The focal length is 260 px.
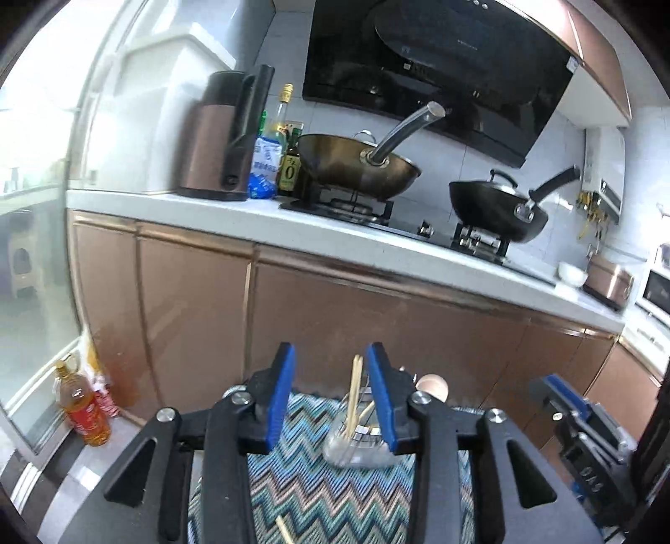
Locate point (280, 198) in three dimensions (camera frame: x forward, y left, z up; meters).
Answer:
(0.688, 0.145, 0.235)

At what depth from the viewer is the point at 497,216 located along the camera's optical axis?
534 mm

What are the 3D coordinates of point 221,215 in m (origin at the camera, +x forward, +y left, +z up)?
(0.366, 0.172, 0.104)

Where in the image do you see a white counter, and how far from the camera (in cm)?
[251, 218], 36.6 cm

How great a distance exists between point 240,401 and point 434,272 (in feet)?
1.21

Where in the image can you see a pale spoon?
[433, 387]

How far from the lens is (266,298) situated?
420 millimetres

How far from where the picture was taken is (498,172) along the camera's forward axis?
579mm

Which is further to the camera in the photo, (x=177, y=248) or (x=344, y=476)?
(x=177, y=248)

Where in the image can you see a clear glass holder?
[356, 448]

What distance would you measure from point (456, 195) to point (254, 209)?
53.0 centimetres

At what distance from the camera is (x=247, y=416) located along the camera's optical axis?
72 mm

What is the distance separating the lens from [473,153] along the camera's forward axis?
0.81 metres

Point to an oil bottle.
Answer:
(81, 410)

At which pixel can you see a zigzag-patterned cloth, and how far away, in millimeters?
[318, 494], 288 millimeters

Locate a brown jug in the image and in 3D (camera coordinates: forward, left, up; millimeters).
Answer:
(217,138), at (371, 202, 253)

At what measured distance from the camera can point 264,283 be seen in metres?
0.41

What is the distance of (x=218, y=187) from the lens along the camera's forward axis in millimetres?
403

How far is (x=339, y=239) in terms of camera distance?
37.3cm

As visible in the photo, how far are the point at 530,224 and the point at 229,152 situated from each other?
0.69 meters

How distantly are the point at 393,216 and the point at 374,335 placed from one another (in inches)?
24.16

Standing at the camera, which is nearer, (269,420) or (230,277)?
(269,420)
